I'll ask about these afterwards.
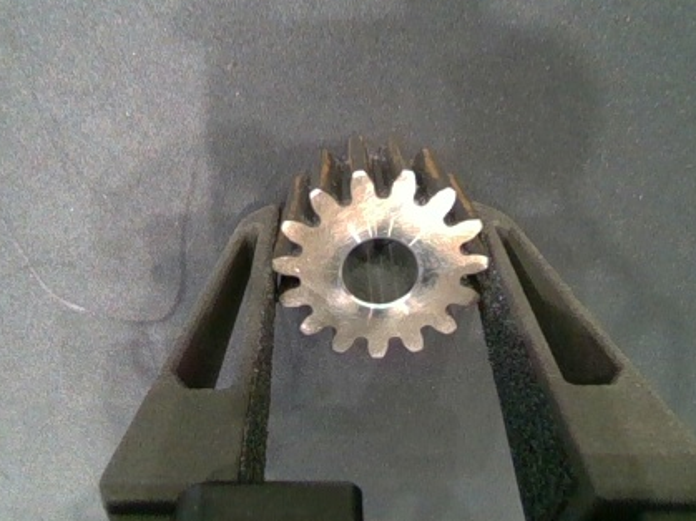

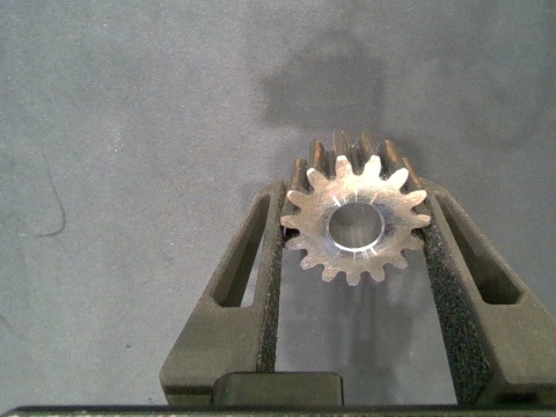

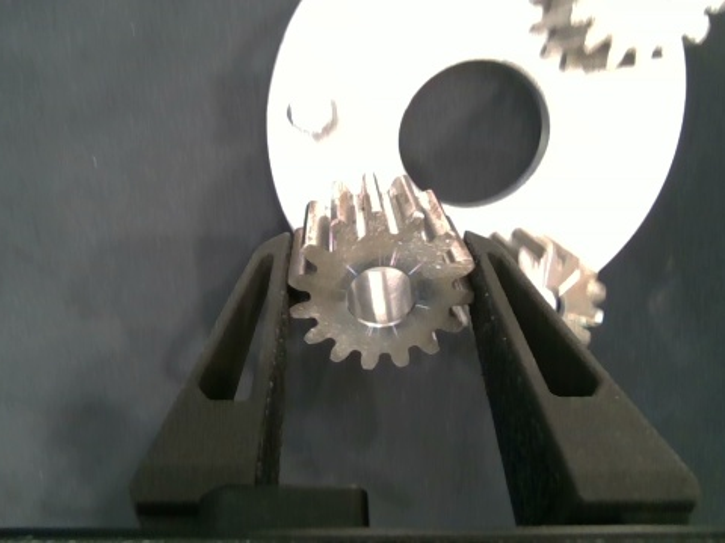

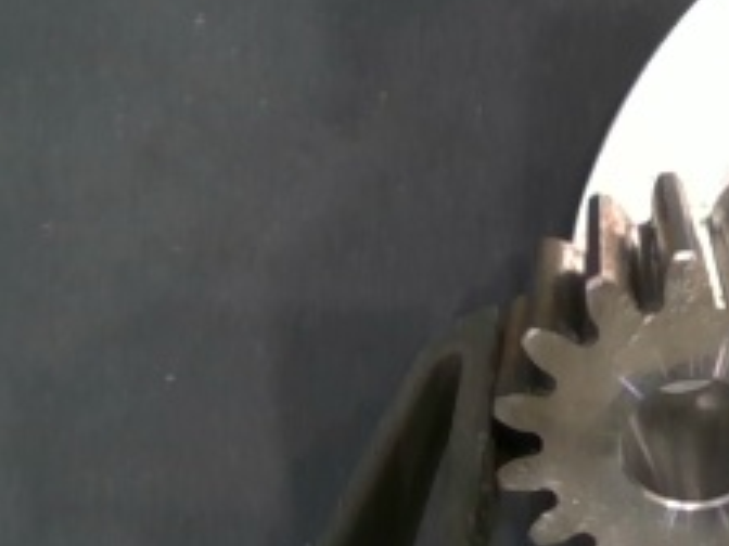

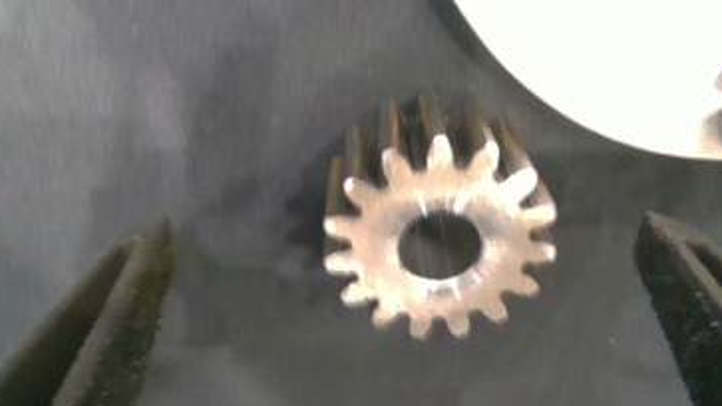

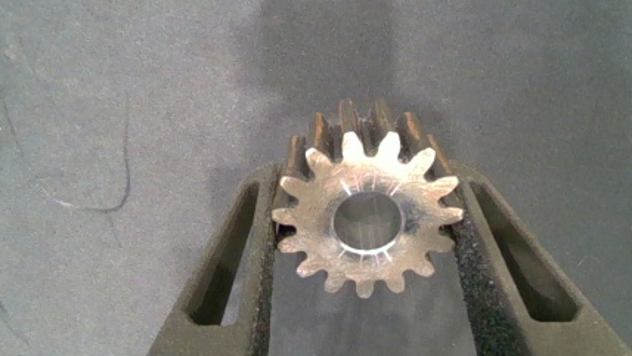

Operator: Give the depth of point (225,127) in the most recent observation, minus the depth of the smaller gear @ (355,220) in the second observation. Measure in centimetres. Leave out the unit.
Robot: 8.5
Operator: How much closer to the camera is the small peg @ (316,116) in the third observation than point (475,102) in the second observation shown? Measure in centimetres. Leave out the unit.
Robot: 3.1
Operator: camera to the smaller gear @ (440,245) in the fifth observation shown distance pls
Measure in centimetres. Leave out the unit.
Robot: 14.6
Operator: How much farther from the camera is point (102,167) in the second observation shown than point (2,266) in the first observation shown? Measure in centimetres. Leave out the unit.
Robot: 7.8
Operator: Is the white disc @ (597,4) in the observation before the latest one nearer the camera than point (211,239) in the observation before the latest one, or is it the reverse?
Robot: white disc @ (597,4) in the observation before the latest one
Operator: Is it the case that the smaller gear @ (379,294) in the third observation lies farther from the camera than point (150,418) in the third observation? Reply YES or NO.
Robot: NO.
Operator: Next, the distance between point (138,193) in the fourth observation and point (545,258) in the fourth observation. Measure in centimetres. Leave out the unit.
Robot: 7.8
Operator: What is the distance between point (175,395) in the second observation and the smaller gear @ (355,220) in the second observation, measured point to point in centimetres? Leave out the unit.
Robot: 6.2
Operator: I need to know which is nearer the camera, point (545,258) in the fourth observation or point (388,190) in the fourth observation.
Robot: point (545,258) in the fourth observation
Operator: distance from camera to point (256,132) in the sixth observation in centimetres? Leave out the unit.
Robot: 19.0
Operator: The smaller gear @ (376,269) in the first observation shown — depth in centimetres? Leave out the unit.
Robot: 11.2
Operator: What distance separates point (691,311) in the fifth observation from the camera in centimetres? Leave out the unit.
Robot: 10.5
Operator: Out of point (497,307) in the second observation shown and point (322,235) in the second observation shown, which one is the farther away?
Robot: point (322,235) in the second observation shown
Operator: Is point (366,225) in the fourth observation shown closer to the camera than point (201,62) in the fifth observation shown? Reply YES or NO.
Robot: NO.
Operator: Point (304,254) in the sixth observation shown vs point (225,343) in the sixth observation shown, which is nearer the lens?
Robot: point (225,343) in the sixth observation shown
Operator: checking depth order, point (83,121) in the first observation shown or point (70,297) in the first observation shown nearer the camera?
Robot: point (83,121) in the first observation shown
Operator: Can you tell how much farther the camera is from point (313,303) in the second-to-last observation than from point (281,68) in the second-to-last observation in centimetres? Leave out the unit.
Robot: 2.6
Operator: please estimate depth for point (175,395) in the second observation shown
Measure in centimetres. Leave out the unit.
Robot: 6.6
